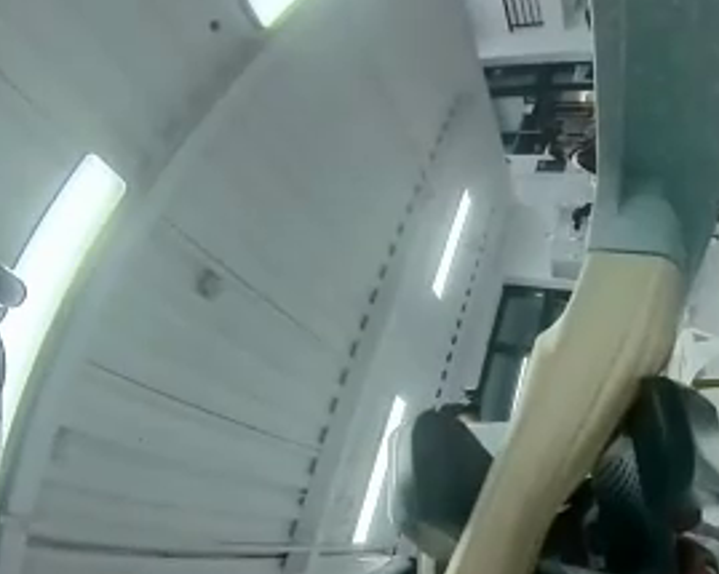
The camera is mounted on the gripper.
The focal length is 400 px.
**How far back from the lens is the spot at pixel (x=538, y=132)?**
~444.0 centimeters

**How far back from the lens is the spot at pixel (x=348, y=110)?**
~313.6 centimeters

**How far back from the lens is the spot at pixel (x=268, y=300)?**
~266.0 centimeters

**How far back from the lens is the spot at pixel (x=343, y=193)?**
~320.1 centimeters

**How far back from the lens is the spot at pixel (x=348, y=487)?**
~306.2 centimeters

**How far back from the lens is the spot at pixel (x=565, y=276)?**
~439.4 centimeters

